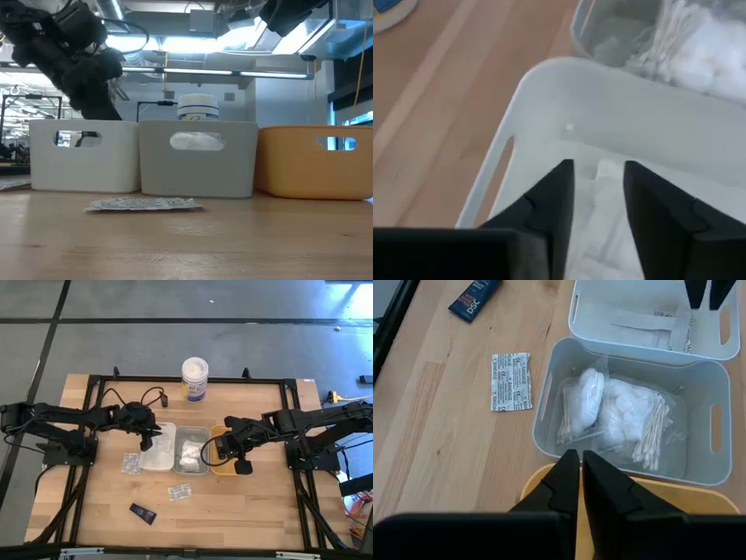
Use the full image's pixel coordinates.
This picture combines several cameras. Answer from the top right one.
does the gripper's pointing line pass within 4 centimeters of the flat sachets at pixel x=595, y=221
No.

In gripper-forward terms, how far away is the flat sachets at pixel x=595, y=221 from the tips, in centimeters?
4.9 centimeters.

